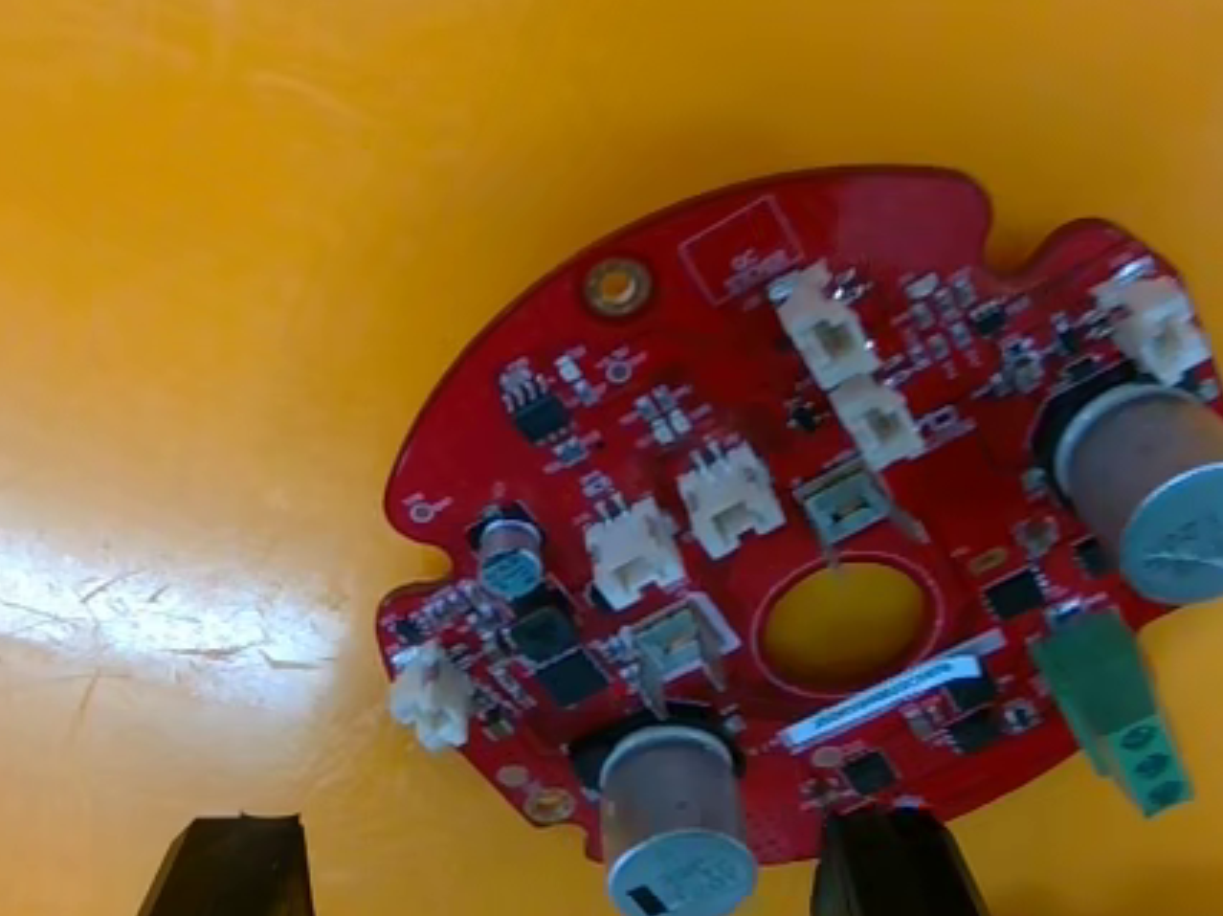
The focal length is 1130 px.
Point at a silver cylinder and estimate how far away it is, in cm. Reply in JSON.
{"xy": [670, 819], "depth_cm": 11.8}
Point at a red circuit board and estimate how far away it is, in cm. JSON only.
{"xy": [704, 348], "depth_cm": 10.8}
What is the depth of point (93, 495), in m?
0.13
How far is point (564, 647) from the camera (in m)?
0.12
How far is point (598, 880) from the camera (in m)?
0.15
